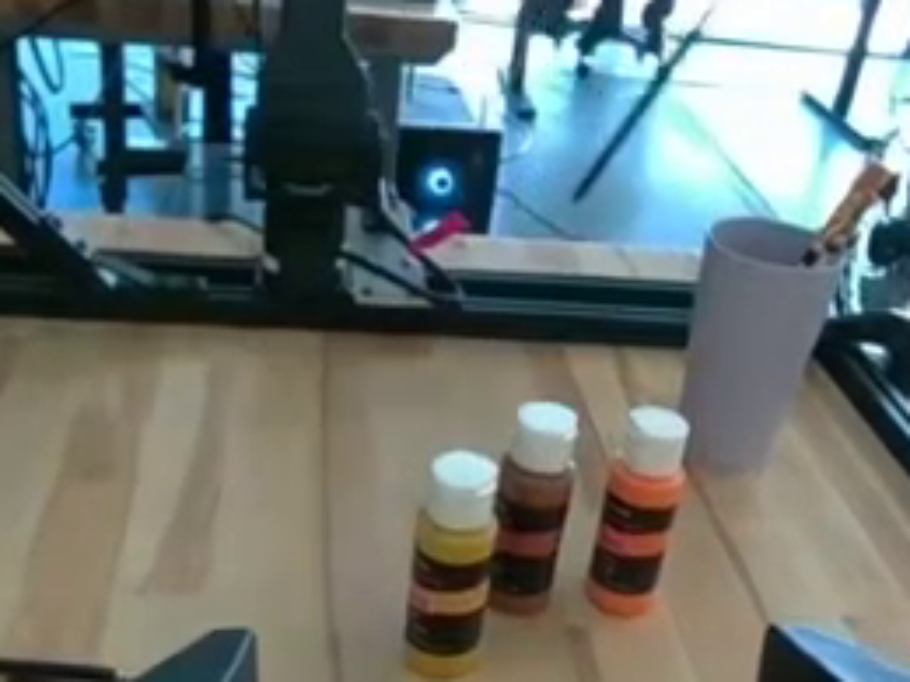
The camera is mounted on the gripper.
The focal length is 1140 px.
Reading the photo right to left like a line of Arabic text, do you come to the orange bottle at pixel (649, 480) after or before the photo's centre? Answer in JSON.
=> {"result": "before"}
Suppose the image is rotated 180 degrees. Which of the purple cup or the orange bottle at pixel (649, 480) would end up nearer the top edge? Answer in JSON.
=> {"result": "the orange bottle"}
